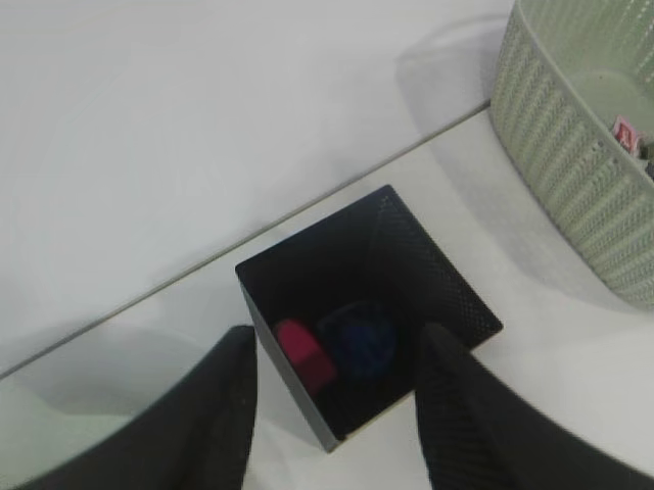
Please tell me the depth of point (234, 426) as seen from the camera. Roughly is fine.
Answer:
9 cm
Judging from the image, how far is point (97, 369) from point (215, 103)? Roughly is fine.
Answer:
18 cm
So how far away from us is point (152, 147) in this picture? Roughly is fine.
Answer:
33 cm
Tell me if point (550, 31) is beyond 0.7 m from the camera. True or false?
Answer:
false
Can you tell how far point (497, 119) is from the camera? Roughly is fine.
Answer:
33 cm
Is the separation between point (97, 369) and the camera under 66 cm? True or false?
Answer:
true
